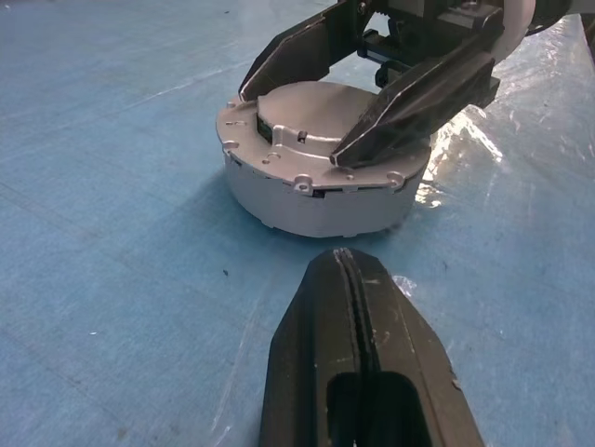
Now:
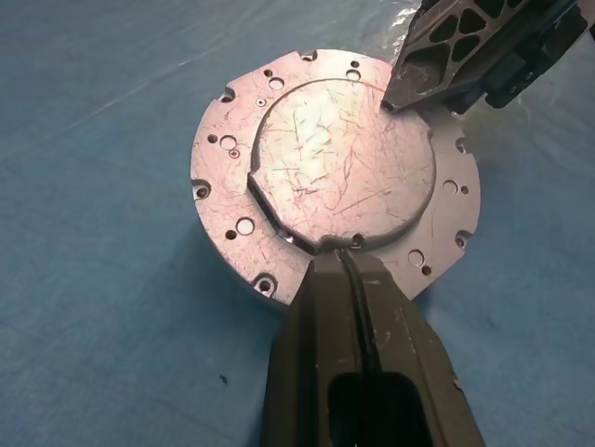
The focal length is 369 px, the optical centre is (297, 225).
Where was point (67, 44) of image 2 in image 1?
[133, 50]
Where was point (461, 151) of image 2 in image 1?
moved
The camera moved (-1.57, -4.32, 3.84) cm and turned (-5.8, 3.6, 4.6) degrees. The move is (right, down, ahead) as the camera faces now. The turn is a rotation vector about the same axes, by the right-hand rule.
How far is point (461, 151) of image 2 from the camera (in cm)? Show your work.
Match in image 1: it moved, so can't triangulate
Depth ≈ 13.4 cm
